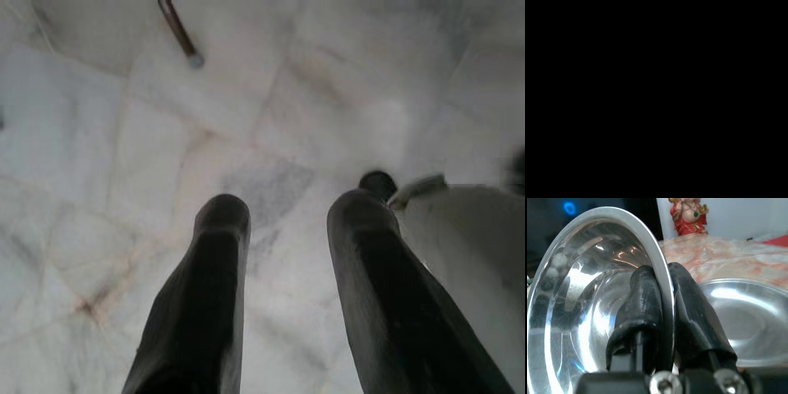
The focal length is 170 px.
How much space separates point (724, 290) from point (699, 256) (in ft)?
0.995

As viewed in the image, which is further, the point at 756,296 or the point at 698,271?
the point at 698,271

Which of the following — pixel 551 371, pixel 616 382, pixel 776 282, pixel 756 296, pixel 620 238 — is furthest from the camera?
pixel 776 282

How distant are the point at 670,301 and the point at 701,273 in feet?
1.282

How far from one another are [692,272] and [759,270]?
0.164m

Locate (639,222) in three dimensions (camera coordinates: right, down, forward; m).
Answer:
(-0.009, -0.034, 0.080)

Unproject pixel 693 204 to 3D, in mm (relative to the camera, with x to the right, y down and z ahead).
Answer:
(273, -672, 1248)

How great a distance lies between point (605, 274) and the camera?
14.2 cm

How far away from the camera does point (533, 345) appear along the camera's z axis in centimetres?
13.7

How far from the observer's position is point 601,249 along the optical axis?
5.14 inches

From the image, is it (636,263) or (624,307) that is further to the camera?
(636,263)

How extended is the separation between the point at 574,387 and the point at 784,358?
203 mm

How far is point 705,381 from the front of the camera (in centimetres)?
5.1

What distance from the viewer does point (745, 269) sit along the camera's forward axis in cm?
42.1

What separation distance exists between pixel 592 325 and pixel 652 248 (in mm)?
103

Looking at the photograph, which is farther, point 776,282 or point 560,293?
point 776,282

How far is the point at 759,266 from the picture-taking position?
42.1 centimetres

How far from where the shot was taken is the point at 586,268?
5.61 inches

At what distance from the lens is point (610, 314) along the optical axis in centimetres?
13.9

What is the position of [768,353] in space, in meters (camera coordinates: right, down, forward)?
(0.129, 0.070, 0.189)

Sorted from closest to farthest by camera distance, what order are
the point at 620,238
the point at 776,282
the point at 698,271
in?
the point at 620,238 → the point at 776,282 → the point at 698,271

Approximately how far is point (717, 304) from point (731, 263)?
0.231 m

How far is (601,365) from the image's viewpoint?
135 millimetres
